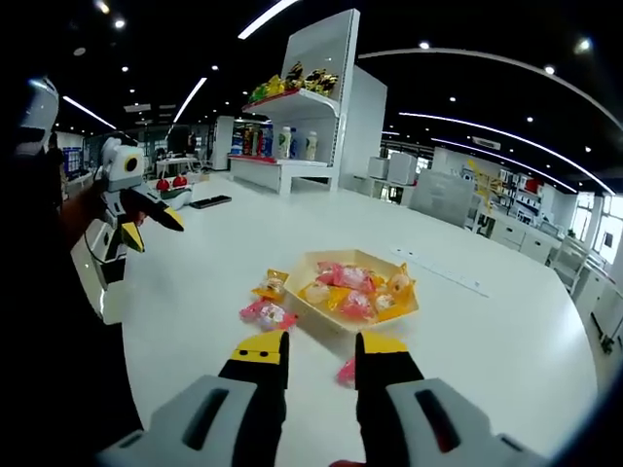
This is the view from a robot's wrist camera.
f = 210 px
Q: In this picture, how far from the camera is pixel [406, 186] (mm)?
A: roughly 2307mm
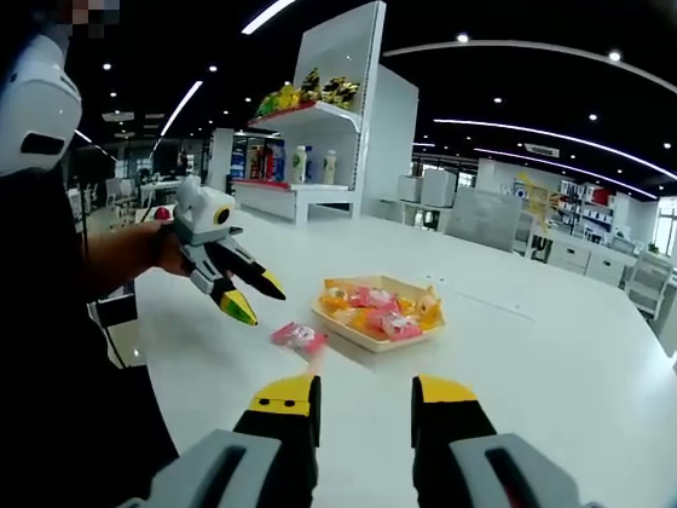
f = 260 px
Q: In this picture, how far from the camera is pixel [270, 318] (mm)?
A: roughly 385mm
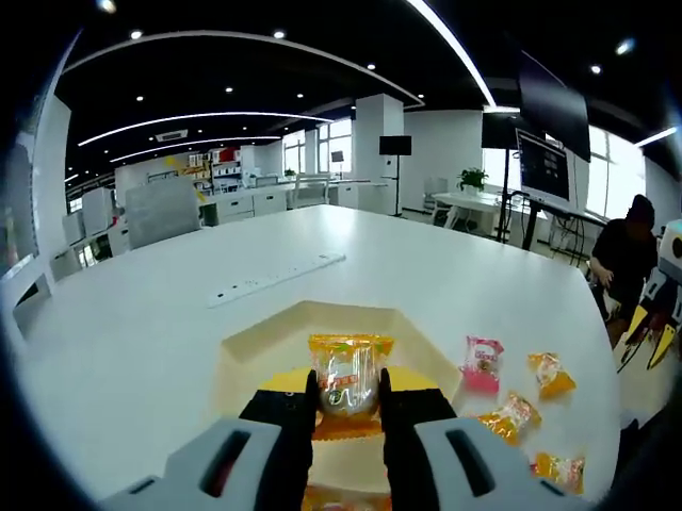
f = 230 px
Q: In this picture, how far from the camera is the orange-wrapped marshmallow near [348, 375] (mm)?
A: roughly 94mm
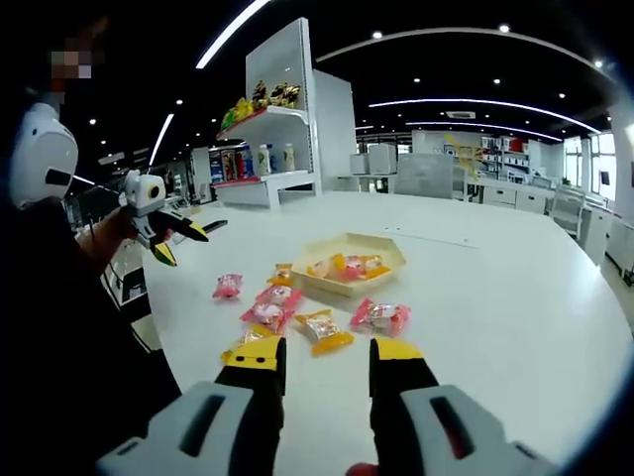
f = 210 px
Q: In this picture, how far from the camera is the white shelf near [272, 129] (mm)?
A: roughly 1235mm
